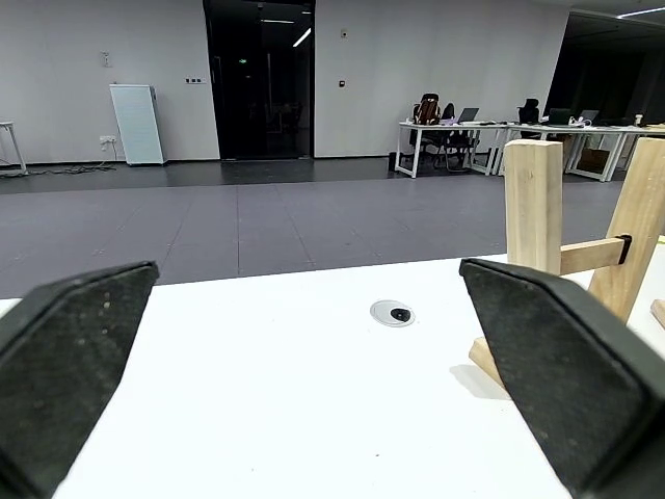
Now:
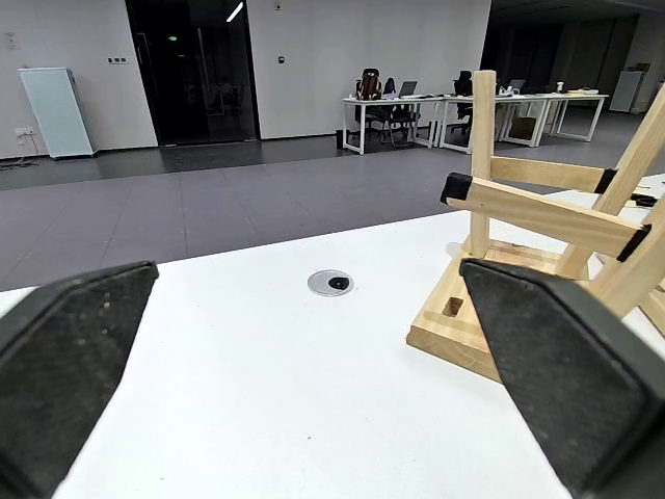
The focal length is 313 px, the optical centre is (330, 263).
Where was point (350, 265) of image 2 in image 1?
[411, 298]
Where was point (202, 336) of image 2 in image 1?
[271, 354]
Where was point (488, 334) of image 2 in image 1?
on the gripper
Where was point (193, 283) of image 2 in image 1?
[262, 301]
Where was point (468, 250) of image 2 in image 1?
hidden
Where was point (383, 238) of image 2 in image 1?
[444, 272]
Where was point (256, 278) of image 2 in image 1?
[319, 301]
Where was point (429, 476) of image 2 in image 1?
out of view
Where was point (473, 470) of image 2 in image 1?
out of view
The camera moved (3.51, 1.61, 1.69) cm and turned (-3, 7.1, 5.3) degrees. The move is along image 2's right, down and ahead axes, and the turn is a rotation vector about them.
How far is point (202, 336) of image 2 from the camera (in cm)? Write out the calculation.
Same point in image 1: (271, 354)
Lens distortion: small
Without the rotation = (271, 354) rotated by (3, -7.1, -5.3) degrees = (239, 346)
Disparity in x = 239 − 202 = 37 px
Pixels from centre = 239 − 330 = -91 px
Depth = (focal length × move right − pixels from centre × move ahead) ÷ disparity = (313 × 3.51 − (-91) × 1.69) ÷ 37 = (1098.63 − (-153.79)) ÷ 37 = 1252.42 ÷ 37 = 33.8 cm
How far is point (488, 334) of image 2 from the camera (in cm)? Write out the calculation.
Same point in image 1: it moves with the camera, so can't triangulate
Estimated depth ≈ 8.3 cm
